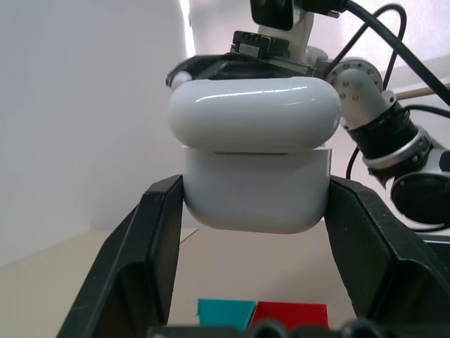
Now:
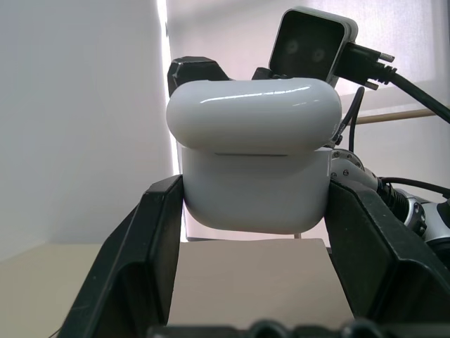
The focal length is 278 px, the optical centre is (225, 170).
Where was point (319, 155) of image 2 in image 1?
on the gripper
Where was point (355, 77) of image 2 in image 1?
moved
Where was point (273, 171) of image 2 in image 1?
moved
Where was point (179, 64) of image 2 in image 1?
moved
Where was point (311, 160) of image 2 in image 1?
on the gripper
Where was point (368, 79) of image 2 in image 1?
moved
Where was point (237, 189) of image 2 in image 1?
moved
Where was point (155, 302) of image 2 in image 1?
on the gripper
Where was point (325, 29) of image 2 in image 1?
out of view
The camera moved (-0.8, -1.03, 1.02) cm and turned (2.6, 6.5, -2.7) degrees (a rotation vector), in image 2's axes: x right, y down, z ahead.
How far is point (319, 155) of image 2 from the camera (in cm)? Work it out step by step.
Same point in image 1: it moves with the camera, so can't triangulate
Depth by eye ≈ 8.5 cm
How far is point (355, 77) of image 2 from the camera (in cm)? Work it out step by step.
Same point in image 1: it moved, so can't triangulate
Depth by eye ≈ 16.8 cm
